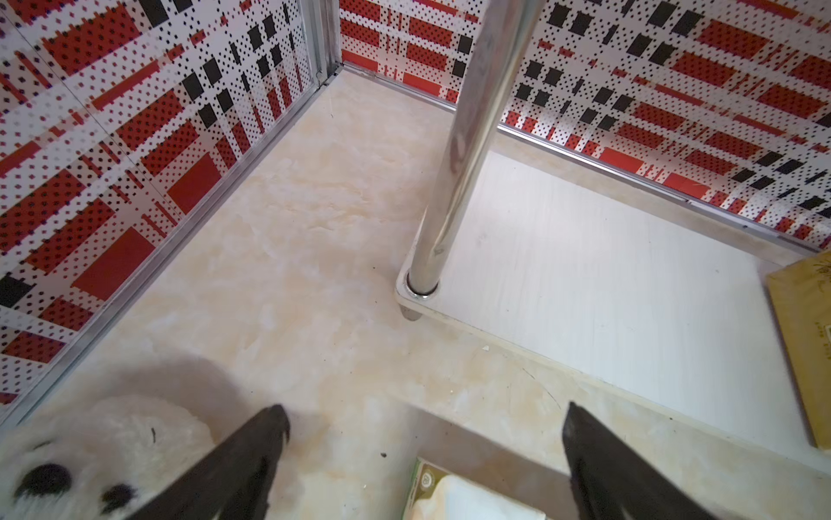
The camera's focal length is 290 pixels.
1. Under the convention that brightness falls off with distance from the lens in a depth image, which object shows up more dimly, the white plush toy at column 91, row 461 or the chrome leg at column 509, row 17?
The white plush toy.
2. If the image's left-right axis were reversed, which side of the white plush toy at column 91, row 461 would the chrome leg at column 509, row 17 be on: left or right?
Left.
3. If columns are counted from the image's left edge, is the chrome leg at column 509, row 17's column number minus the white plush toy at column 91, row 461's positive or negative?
Positive.
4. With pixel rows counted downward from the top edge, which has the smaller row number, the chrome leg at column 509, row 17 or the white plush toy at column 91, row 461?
The chrome leg.
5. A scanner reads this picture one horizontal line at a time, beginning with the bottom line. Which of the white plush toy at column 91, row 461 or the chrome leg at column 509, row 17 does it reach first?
The white plush toy.
